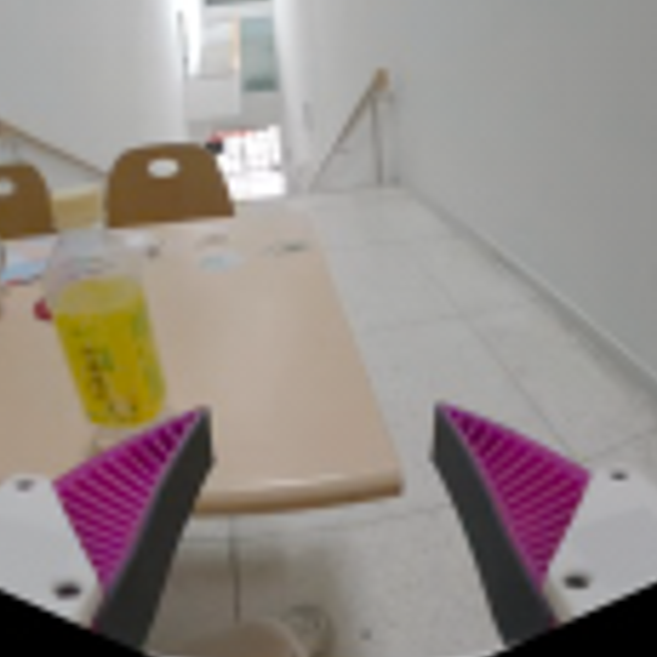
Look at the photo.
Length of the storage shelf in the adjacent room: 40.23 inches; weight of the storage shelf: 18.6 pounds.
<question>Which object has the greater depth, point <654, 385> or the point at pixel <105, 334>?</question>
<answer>point <654, 385></answer>
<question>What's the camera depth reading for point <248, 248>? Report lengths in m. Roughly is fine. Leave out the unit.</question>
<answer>0.6</answer>
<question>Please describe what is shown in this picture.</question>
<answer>A gripper with two magenta and dark grey fingers is positioned before a light wooden table that holds a container of yellow liquid, with brown chairs and a pale tiled floor beyond.</answer>
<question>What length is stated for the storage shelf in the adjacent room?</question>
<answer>The stated length of the storage shelf is 40.23 inches.</answer>
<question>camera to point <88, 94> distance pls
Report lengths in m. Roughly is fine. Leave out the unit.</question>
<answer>4.5</answer>
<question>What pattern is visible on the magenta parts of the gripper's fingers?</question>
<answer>Parallel ridges or stripes</answer>
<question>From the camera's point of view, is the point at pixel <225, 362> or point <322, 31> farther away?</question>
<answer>point <322, 31></answer>
